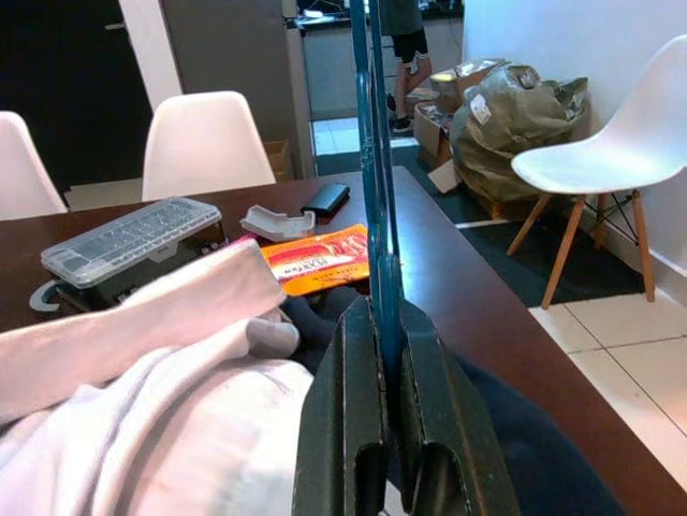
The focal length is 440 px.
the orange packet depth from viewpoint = 43.1 cm.
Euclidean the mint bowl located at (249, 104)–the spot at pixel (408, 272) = Not in view.
